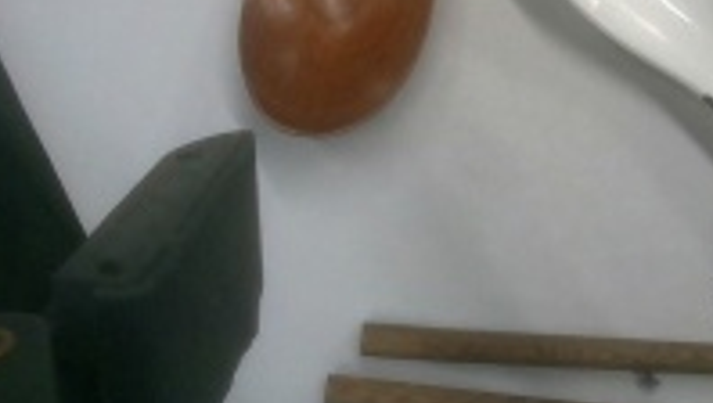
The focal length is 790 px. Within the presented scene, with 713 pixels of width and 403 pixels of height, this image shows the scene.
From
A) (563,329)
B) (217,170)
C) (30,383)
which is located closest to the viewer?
(30,383)

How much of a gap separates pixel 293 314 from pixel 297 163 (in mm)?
33

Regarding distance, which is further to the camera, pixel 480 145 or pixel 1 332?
pixel 480 145

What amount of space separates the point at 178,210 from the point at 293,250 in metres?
0.093

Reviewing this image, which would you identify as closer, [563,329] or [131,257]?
[131,257]

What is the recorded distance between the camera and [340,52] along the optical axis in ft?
0.525

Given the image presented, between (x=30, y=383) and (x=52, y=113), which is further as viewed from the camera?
(x=52, y=113)

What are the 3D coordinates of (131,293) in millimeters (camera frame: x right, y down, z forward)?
(-19, 8, 69)

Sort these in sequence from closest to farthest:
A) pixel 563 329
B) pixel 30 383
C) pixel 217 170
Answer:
pixel 30 383
pixel 217 170
pixel 563 329

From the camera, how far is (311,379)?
0.169 metres

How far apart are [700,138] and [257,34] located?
10.2 cm

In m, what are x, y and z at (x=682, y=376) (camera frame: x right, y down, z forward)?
(0.069, 0.037, 0.164)

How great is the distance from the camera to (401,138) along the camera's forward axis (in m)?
0.177

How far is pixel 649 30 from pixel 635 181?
0.034 metres

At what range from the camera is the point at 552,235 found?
0.171 m

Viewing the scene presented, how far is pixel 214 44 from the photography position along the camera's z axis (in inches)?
7.21

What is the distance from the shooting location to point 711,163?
17.1 centimetres

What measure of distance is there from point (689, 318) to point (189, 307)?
0.410 ft

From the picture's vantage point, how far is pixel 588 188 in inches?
6.77

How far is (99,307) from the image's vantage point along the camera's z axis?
0.068 metres

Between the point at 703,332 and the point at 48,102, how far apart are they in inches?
6.07

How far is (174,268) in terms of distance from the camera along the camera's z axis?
74mm

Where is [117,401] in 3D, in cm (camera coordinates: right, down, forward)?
(-2.0, 1.7, 7.0)
